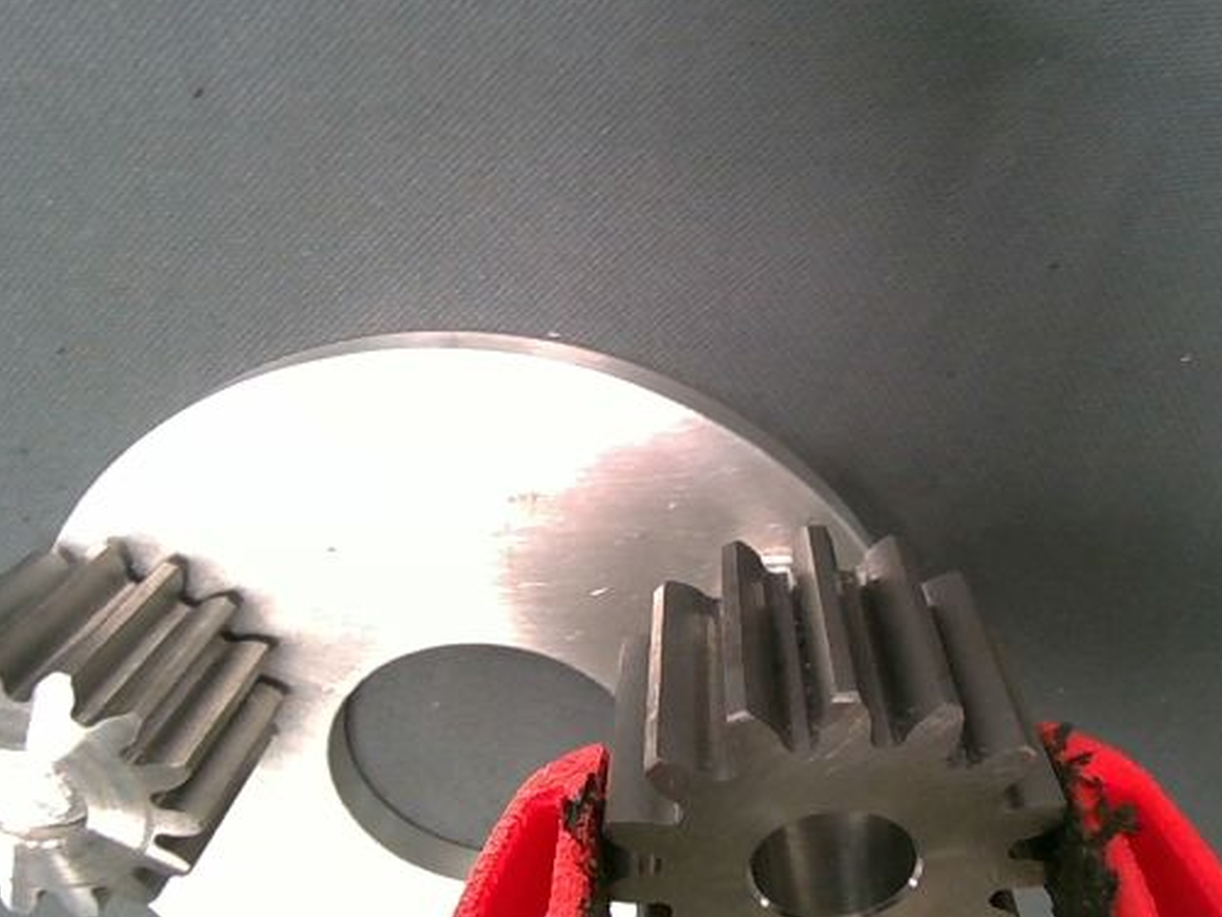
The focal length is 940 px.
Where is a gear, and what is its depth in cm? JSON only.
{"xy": [110, 708], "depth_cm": 10.9}
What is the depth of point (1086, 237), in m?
0.119
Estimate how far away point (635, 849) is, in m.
0.081
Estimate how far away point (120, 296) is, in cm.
11.7
